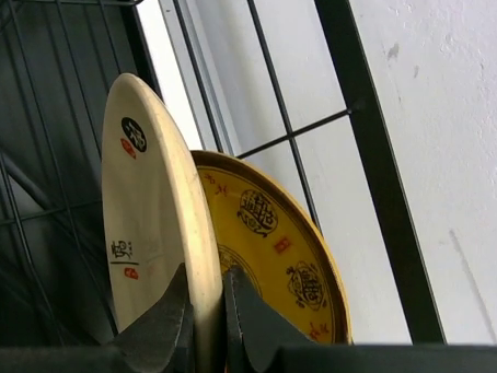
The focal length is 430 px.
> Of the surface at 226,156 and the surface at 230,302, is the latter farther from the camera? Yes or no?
no
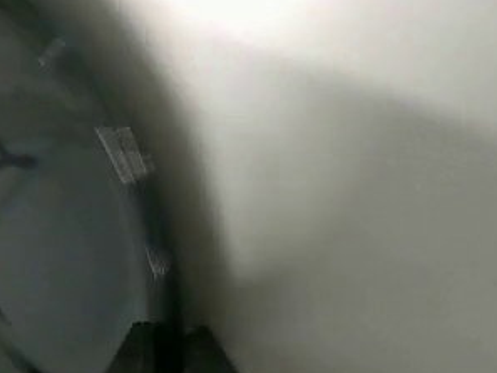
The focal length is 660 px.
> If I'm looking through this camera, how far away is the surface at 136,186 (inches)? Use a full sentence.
The camera sees the surface at 136,186 at a depth of 5.1 inches.
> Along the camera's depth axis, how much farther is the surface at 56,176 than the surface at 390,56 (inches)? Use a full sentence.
The offset in depth of the surface at 56,176 relative to the surface at 390,56 is 2.0 inches.
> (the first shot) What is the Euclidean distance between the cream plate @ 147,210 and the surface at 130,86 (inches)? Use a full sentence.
Taking depth into account, the cream plate @ 147,210 and the surface at 130,86 are 2.6 inches apart.
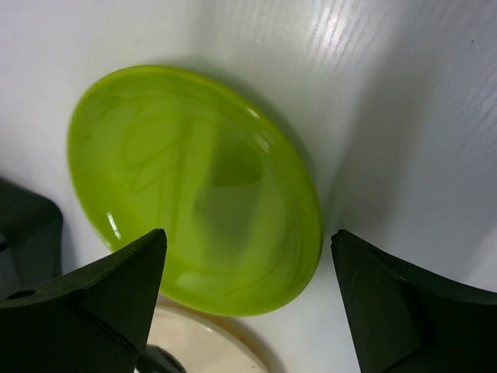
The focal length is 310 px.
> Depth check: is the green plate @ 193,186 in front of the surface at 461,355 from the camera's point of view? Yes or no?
no
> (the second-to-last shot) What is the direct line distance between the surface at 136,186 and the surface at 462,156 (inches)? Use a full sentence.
Between the surface at 136,186 and the surface at 462,156, the distance is 2.5 inches.
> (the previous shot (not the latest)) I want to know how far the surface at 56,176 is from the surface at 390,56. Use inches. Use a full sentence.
Going straight from the surface at 56,176 to the surface at 390,56 covers 3.2 inches.
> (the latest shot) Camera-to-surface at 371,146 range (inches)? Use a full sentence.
Relative to the camera, the surface at 371,146 sits at a depth of 4.9 inches.
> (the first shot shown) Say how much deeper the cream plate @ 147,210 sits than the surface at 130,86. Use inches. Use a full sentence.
Depth-wise, the cream plate @ 147,210 exceeds the surface at 130,86 by 1.7 inches.
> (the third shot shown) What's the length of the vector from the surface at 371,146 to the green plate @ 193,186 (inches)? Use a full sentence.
The estimated distance from the green plate @ 193,186 to the surface at 371,146 is 3.7 inches.
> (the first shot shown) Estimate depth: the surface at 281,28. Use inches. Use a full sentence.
The surface at 281,28 has a depth from the camera of 14.5 inches.
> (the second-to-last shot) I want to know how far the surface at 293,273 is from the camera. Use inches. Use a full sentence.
The distance from the camera to the surface at 293,273 comes out to 4.7 inches.
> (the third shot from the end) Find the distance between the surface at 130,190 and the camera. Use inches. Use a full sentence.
The surface at 130,190 has a depth from the camera of 8.3 inches.
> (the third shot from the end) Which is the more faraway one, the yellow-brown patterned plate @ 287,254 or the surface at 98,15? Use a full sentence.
Of the yellow-brown patterned plate @ 287,254 and the surface at 98,15, the one farther from the camera is the surface at 98,15.
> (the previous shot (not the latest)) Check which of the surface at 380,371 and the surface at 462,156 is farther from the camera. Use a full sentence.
Looking at the surface at 380,371 and the surface at 462,156, the one further back is the surface at 380,371.
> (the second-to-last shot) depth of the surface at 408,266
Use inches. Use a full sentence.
The camera depth at the surface at 408,266 is 4.1 inches.
